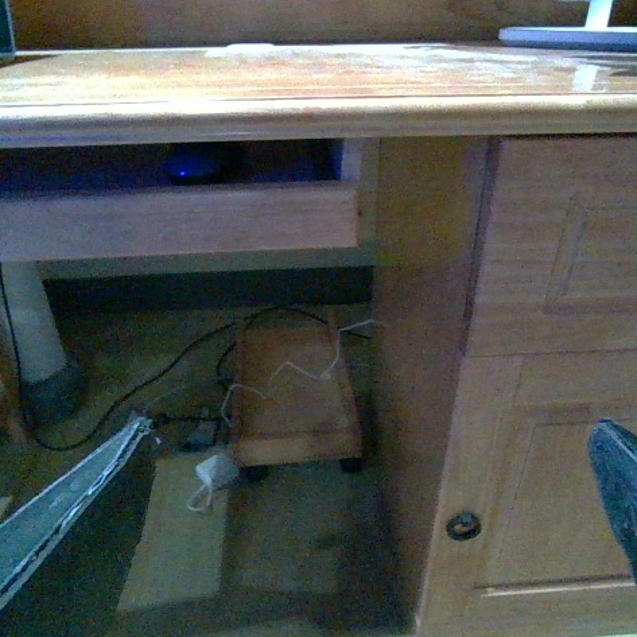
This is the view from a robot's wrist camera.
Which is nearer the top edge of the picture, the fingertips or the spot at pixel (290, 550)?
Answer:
the fingertips
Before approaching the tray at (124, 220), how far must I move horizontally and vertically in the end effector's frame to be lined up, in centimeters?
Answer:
left by 15.3 cm, down by 6.0 cm
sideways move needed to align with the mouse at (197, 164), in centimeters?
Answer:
left by 10.2 cm
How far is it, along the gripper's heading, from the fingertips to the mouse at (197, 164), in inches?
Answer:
12.5 in
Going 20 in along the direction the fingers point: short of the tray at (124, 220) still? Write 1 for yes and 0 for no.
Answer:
0
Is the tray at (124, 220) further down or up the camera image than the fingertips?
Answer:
up
